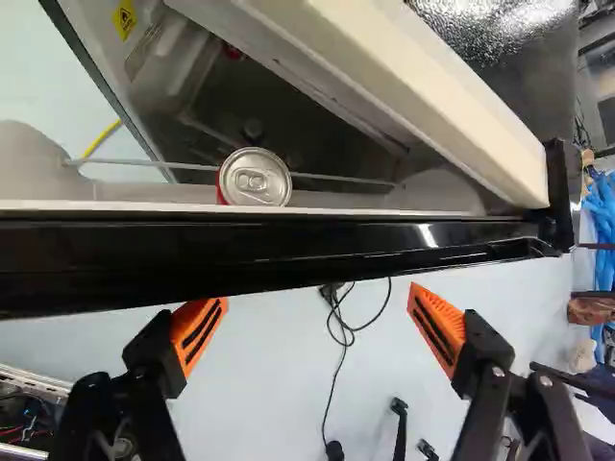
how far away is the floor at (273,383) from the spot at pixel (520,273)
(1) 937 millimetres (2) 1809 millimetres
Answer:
2
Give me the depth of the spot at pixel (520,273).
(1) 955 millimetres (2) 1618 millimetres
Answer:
2
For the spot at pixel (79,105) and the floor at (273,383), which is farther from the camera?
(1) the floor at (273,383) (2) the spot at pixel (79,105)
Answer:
1
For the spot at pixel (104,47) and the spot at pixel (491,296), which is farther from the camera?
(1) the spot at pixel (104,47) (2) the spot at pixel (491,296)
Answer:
2
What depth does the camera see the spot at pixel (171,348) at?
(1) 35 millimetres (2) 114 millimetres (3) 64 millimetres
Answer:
2
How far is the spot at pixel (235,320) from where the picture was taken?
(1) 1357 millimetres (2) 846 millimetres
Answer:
2
